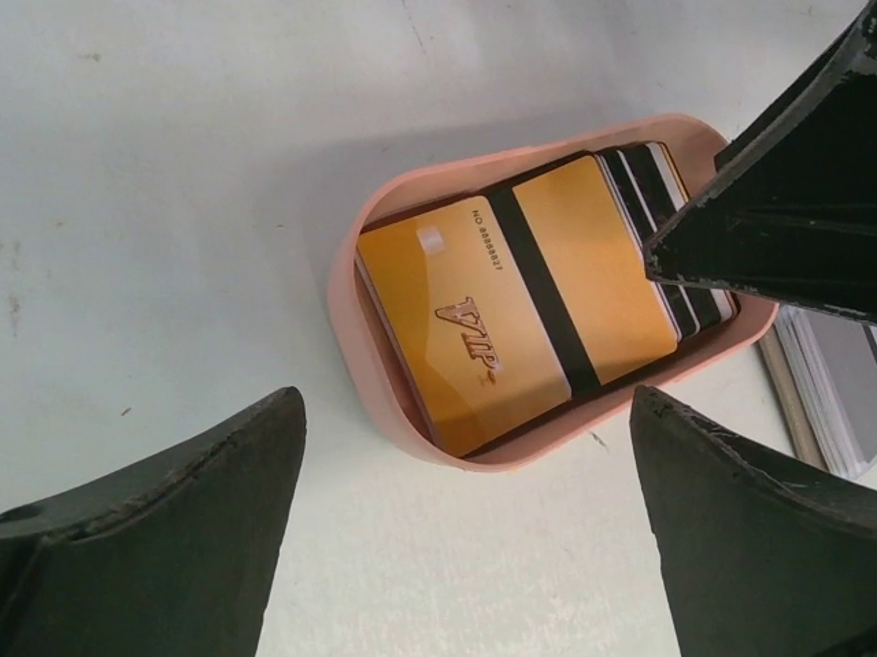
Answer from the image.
how far is the smooth peach tray @ 455,178 in front of gripper along the direction its pointing
Use centimeters. Tell me briefly.

Something like 9.5 centimetres.

How far left or right of the fingertips is the smooth peach tray @ 455,178 in centimeters? Tell me briefly.

Roughly 0.4 centimetres to the left.

